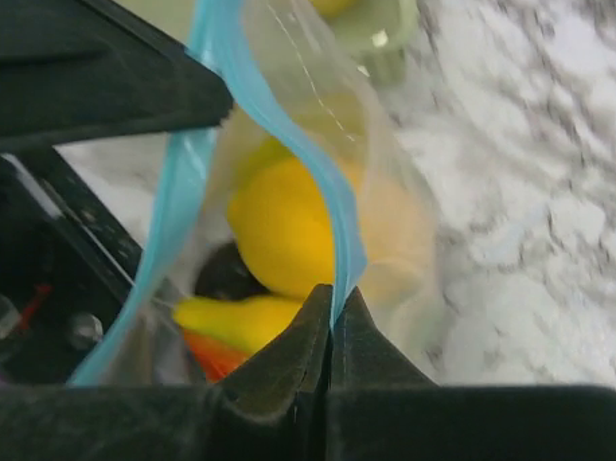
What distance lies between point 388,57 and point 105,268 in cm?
29.1

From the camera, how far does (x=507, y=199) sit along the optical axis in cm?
38.4

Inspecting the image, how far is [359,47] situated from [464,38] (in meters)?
0.119

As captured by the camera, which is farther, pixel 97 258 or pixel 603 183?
pixel 97 258

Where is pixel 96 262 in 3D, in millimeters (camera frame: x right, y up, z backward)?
(-178, -27, -466)

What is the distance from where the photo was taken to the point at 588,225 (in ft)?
1.202

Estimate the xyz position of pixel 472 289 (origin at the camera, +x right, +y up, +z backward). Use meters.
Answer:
(0.122, -0.044, -0.383)

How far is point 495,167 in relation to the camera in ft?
1.278

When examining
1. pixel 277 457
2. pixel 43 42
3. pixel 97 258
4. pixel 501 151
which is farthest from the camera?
pixel 97 258

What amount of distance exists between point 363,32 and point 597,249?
25.0 cm

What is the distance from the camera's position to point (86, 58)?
15.0 cm

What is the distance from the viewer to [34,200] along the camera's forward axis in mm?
488

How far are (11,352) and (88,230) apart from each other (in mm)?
120

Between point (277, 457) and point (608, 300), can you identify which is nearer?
point (277, 457)

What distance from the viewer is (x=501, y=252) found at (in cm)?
38.1

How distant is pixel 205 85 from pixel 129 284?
13.51 inches

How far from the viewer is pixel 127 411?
0.113 ft

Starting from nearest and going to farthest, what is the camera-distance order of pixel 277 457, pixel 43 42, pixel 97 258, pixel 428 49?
pixel 277 457 < pixel 43 42 < pixel 428 49 < pixel 97 258

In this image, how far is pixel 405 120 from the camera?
413 mm

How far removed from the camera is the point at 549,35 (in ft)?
1.285

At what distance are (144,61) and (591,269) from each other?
1.098 feet

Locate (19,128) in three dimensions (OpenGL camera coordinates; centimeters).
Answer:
(-7.7, 2.8, -14.9)
